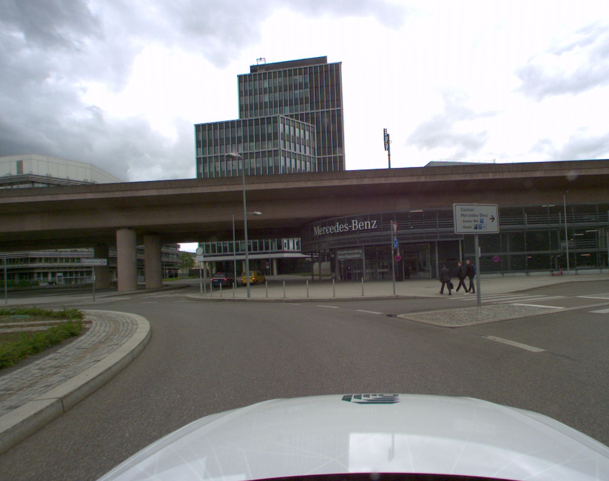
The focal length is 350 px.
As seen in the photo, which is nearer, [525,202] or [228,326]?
[228,326]

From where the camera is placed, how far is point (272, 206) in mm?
42463

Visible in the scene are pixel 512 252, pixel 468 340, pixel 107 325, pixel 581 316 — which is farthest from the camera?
pixel 512 252

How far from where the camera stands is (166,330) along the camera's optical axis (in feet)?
32.9

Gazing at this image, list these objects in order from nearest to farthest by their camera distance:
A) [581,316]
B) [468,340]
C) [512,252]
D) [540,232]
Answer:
[468,340]
[581,316]
[512,252]
[540,232]

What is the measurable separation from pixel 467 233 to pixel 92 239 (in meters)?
67.8

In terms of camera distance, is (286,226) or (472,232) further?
(286,226)

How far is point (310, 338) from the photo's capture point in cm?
775

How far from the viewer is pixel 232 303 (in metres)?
19.7

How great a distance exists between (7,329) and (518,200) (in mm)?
42063

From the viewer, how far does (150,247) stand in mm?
50918

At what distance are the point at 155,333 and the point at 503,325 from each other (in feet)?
29.0

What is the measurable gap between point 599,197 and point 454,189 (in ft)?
54.9

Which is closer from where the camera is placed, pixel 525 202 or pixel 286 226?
pixel 525 202

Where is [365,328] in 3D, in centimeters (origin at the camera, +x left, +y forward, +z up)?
(-161, 864, -222)

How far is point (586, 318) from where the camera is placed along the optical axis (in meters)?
7.75

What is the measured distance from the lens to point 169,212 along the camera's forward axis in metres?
45.2

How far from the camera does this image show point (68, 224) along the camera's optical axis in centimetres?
4798

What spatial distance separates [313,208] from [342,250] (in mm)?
6066

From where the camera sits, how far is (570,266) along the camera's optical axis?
29.9m

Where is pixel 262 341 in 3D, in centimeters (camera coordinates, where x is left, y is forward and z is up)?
(84, 765, -217)

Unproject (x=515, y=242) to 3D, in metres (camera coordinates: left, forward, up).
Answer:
(-20.98, 31.48, -0.07)

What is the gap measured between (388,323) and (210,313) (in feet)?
24.9
